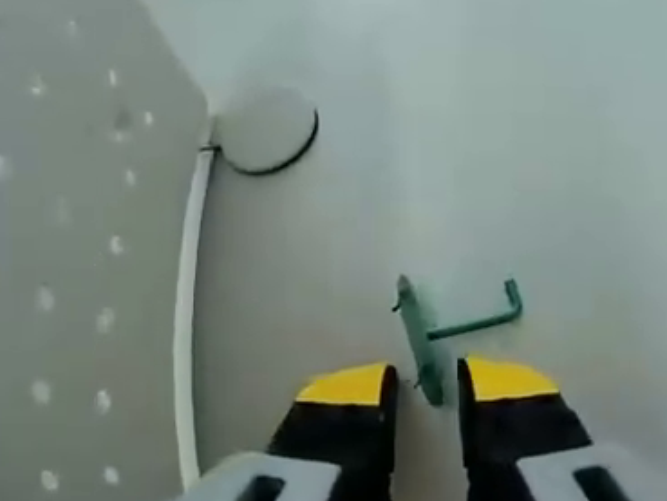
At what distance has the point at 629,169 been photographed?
4.97 inches

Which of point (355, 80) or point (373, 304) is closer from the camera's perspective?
point (373, 304)

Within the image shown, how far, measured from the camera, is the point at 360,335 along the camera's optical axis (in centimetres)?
13.8

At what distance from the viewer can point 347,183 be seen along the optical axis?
0.523 ft

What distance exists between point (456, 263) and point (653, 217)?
89 millimetres

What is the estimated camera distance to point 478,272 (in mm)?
133

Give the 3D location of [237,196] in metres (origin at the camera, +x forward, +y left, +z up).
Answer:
(0.172, 0.045, 0.023)

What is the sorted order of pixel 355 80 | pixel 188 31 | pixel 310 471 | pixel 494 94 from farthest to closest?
1. pixel 188 31
2. pixel 355 80
3. pixel 494 94
4. pixel 310 471

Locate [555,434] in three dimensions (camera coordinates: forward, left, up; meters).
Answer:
(0.063, -0.042, -0.040)

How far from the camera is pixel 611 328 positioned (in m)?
0.112

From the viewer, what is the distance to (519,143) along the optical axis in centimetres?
14.4

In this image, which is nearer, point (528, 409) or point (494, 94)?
point (528, 409)

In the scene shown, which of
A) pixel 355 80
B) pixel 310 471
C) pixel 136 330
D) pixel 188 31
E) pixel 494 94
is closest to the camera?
pixel 310 471

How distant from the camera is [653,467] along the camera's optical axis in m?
0.089

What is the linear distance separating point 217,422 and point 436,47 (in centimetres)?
20.4

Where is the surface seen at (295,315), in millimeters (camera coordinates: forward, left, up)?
(147, 15, -25)

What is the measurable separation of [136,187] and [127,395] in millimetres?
74

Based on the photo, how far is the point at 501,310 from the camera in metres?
0.127

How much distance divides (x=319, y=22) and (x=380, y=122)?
0.091 m

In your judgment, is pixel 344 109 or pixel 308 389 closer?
pixel 308 389

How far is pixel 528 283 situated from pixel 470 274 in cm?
2.2

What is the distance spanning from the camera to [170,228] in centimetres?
15.2

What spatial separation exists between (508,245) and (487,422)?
8.0 centimetres
